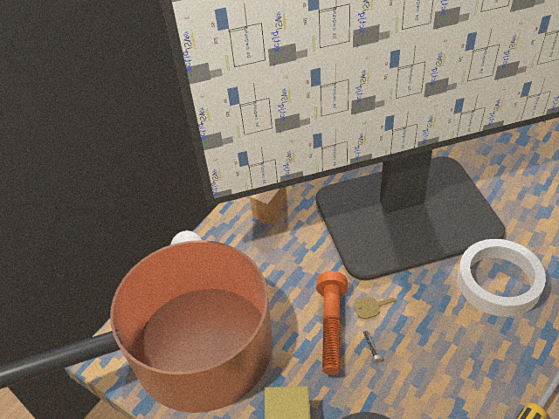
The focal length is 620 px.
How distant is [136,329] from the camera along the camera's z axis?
0.735 meters

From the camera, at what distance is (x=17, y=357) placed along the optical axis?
1129 mm

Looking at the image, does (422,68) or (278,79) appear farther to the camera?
(422,68)

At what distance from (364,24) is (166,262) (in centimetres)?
35.0

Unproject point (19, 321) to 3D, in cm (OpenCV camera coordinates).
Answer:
(-46.2, 19.9, 109.9)

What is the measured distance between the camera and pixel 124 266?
1.298 metres

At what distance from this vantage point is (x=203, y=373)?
612mm

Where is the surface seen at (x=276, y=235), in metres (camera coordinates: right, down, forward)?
(-0.004, 0.035, 0.841)

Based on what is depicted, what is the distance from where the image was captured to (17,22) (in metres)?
0.867

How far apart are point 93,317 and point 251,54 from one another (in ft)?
2.816

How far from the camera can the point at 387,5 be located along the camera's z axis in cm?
59.2

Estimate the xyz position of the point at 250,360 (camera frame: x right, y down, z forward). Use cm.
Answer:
(-3.1, 15.8, 65.0)

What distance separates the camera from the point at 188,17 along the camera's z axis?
54.3 centimetres

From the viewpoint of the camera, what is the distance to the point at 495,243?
0.777 m

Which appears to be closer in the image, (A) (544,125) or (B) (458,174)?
(B) (458,174)

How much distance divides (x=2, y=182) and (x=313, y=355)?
0.561m

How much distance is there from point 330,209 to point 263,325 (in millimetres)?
253

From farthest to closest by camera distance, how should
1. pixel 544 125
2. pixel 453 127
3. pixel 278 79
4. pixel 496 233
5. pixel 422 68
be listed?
pixel 544 125 > pixel 496 233 > pixel 453 127 > pixel 422 68 > pixel 278 79

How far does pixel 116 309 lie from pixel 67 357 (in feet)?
0.245

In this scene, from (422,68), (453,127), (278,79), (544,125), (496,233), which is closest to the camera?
(278,79)

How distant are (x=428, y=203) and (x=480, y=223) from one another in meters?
0.073

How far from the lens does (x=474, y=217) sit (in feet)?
2.708

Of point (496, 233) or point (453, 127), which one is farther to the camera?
point (496, 233)
